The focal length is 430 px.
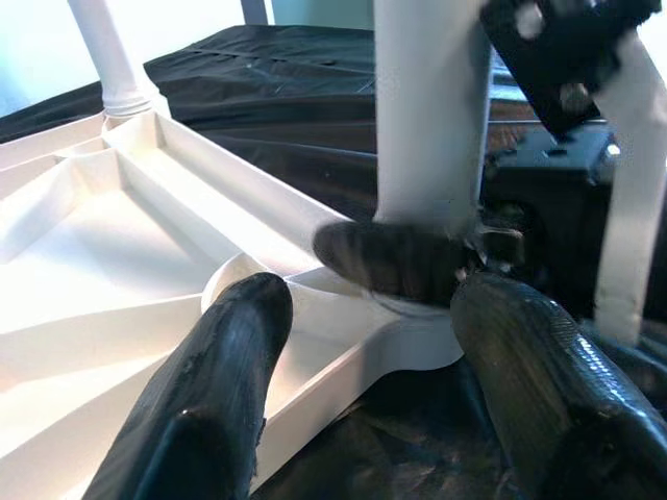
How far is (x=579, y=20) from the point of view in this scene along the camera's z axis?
7.5cm

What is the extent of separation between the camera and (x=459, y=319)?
101 millimetres

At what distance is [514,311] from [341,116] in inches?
12.06

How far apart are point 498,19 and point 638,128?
0.114ft

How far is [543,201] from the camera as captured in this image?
10.8 cm

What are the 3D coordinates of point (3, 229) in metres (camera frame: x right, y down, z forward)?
(-0.184, -0.012, 0.232)

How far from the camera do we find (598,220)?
0.098 meters

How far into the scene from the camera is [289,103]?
0.385m

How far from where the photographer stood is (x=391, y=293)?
13.2cm

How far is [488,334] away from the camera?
0.082m

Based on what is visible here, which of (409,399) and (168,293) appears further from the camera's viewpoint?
(168,293)

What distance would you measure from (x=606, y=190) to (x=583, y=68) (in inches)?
1.22

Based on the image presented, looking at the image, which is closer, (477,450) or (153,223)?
(477,450)

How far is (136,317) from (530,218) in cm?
13.9

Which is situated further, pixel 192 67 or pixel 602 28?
pixel 192 67

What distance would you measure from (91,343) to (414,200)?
13.3cm

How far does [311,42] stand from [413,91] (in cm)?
48.0

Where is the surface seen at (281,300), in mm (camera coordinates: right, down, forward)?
(-13, 11, 96)

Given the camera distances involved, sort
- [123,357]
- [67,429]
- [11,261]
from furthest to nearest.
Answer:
[11,261], [123,357], [67,429]

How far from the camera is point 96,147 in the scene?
0.288 m

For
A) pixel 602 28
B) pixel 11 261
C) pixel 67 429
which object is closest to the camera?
pixel 602 28

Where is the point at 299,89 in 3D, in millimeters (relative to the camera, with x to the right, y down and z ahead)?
(-37, -156, 409)

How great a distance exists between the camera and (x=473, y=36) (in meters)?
0.099
